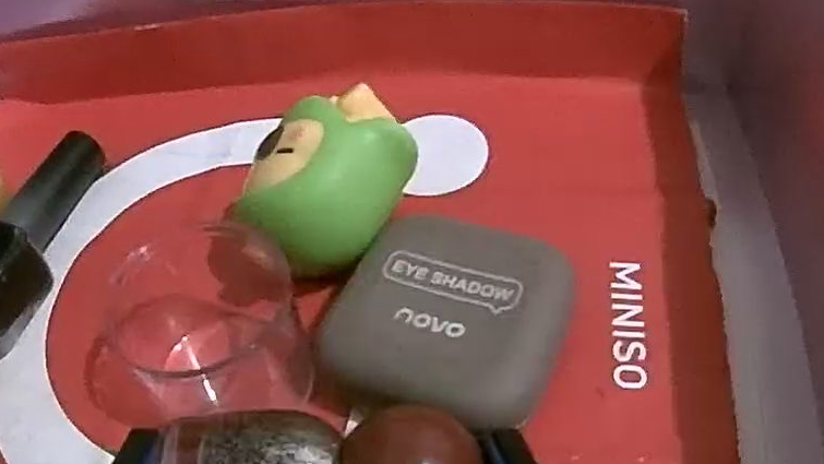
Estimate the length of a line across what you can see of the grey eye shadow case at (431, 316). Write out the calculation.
Actual size ≈ 4.7 cm
Endpoints: (338, 294), (561, 347)
Size in pixels = sqrt((561 - 338)^2 + (347 - 294)^2) = 229 px
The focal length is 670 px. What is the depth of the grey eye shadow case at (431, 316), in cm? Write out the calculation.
Depth = focal length * actual size / size in pixels = 670 * 4.7 / 229 = 13.8 cm
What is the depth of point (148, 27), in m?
0.212
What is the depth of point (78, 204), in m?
0.198
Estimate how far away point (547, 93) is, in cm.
19.2
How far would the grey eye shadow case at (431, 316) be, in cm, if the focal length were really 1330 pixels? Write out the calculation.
Depth = focal length * actual size / size in pixels = 1330 * 4.7 / 229 = 27.3 cm
